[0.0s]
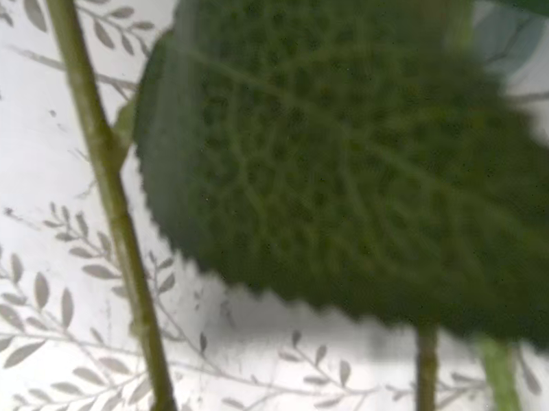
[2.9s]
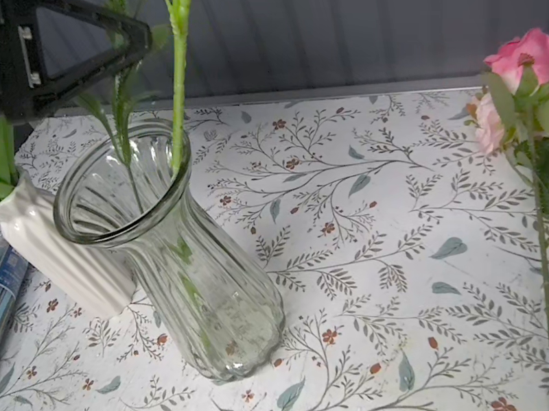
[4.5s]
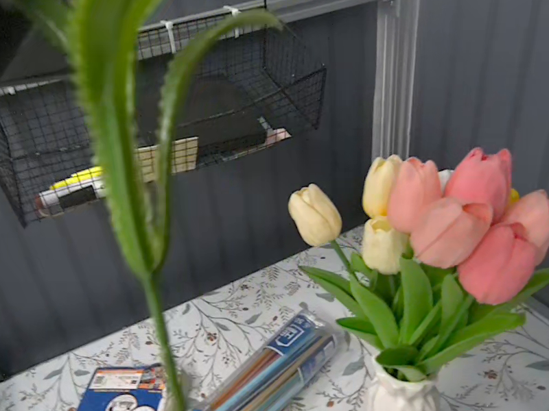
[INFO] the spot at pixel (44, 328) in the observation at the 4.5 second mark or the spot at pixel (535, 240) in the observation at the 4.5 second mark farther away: the spot at pixel (44, 328) in the observation at the 4.5 second mark
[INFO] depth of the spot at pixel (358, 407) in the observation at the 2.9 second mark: 368 millimeters
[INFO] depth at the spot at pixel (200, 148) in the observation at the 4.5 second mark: 504 millimeters
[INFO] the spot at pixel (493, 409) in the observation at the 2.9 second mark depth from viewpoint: 340 millimeters
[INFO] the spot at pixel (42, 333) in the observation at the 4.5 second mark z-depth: 678 millimeters
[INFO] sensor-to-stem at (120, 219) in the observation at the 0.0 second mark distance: 108 millimeters
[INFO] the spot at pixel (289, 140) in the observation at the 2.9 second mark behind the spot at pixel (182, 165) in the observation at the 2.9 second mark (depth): 314 millimeters
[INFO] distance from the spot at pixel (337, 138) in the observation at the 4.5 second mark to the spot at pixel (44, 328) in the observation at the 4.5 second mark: 541 millimeters
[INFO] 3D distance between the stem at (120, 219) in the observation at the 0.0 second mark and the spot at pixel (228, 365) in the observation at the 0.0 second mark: 43 millimeters
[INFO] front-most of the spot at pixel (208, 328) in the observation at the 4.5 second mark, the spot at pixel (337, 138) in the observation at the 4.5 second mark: the spot at pixel (208, 328) in the observation at the 4.5 second mark
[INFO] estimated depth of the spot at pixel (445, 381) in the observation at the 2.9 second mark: 361 millimeters
